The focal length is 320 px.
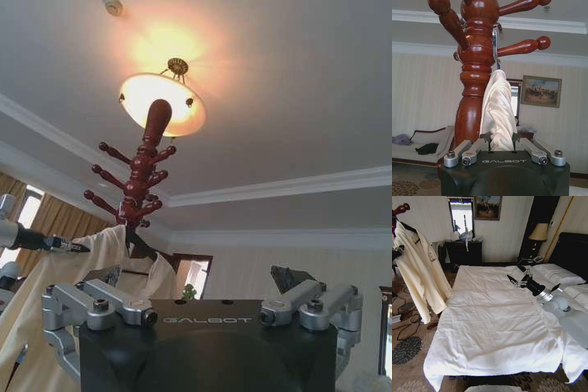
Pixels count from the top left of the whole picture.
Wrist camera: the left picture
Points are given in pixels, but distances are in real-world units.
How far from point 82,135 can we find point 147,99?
178.3 cm

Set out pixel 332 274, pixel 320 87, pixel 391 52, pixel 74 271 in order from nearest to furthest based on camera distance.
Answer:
pixel 74 271 → pixel 391 52 → pixel 320 87 → pixel 332 274

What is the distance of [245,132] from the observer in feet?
8.720

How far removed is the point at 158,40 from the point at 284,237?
305.9 centimetres

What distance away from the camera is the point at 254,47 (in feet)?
6.117

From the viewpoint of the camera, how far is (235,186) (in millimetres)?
3688

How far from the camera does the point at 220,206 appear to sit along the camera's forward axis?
13.093 ft

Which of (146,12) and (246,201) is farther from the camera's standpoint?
(246,201)

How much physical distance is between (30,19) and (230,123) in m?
1.582

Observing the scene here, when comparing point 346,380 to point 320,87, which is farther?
point 346,380

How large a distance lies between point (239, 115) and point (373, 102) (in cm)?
89.2

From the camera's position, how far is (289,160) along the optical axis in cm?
289.9

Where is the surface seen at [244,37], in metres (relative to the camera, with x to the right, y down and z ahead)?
(0.275, -0.899, 1.828)

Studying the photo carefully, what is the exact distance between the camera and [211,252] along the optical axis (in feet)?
16.515

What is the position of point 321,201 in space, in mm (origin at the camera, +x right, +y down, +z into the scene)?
(1225, 53, 3182)

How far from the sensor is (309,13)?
1.608 m

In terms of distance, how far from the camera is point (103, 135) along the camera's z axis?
10.827 ft
